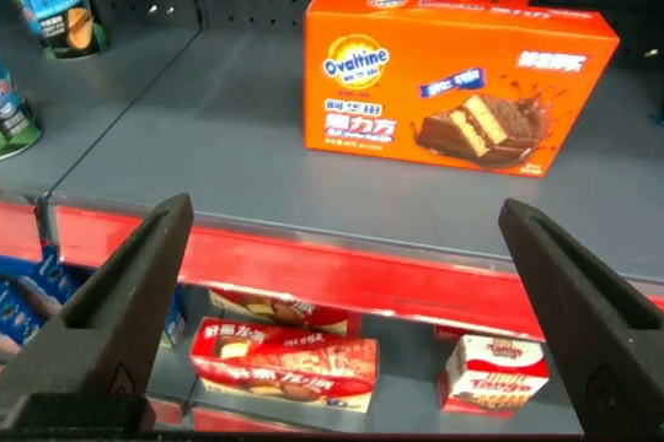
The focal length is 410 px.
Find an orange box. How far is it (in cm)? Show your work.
Position in the image: (451, 81)
Edges: (305, 71), (586, 96)
Apparent size = √((586 - 305)² + (96 - 71)²) = 282 px
Actual size ≈ 18.0 cm
Distance = focal length × actual size / apparent size = 410 × 18.0 / 282 = 26.2 cm
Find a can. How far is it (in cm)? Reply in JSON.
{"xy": [64, 20], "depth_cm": 39.4}
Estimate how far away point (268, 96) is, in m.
0.376
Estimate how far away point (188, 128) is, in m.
0.338
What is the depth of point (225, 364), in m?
0.519
